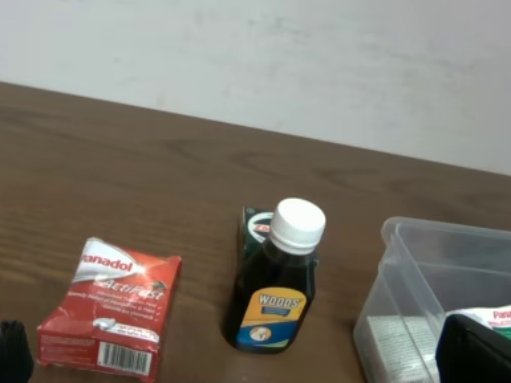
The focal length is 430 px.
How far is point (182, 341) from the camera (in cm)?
29.3
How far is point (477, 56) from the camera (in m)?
0.552
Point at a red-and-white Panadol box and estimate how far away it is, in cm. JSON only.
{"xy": [101, 333], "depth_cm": 24.5}
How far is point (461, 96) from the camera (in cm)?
58.2
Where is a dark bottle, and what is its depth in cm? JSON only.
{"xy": [275, 280], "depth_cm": 25.8}
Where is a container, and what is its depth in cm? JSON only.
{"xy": [454, 267], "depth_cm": 31.0}
